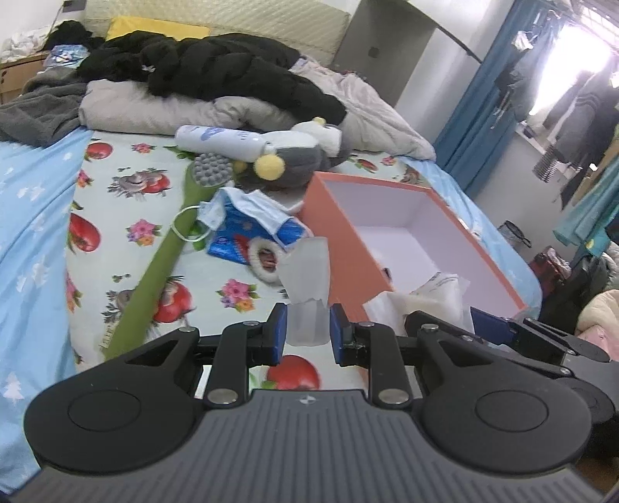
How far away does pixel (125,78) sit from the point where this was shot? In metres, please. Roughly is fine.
That's 0.61 metres.
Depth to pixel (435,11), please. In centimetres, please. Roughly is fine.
Pixel (435,11) sits about 137 centimetres away.
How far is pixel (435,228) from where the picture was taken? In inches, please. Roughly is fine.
24 inches from the camera.
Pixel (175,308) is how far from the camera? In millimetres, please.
That's 336 millimetres.
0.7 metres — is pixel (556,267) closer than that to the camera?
no
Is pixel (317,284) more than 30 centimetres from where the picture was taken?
no
